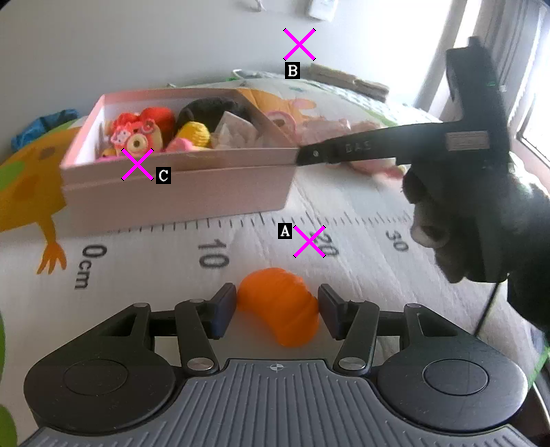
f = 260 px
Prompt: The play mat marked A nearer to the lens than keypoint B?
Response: Yes

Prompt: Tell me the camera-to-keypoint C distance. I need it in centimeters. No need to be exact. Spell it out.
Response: Sixteen centimetres

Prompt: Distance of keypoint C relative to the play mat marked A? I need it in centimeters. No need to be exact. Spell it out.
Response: Sixteen centimetres

